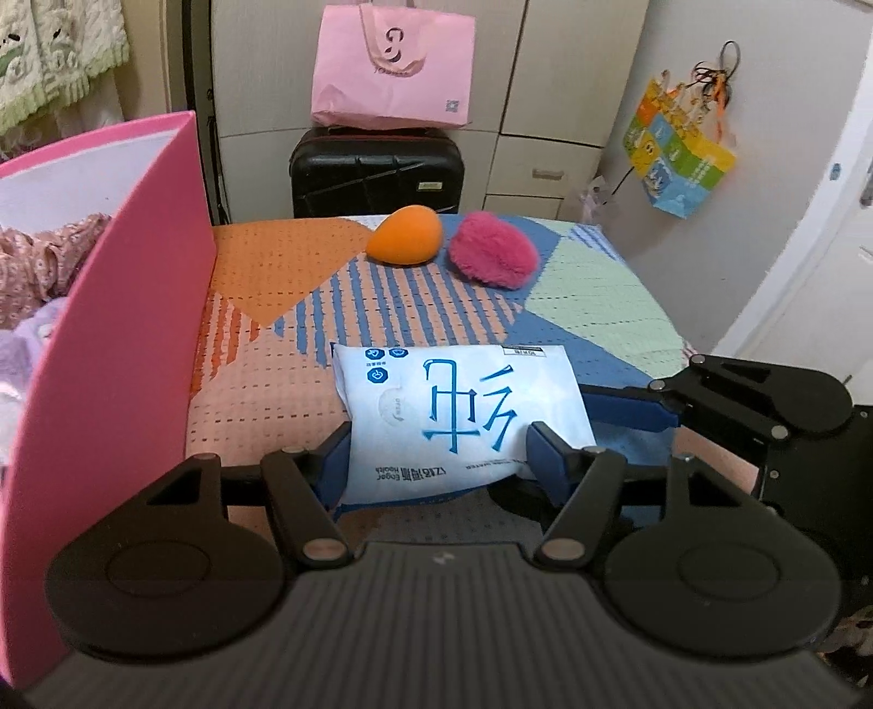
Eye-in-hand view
To get the orange ball sharp after focusing on the blue-and-white wipes pack, would the focus have to move closer in? No
Under the convention that brightness falls off with distance from the lens in a depth image, which object shows up more brightly, the orange ball or the blue-and-white wipes pack? The blue-and-white wipes pack
If the robot collected items in top-down order as shown in the photo, which of the orange ball or the blue-and-white wipes pack would be collected later? The blue-and-white wipes pack
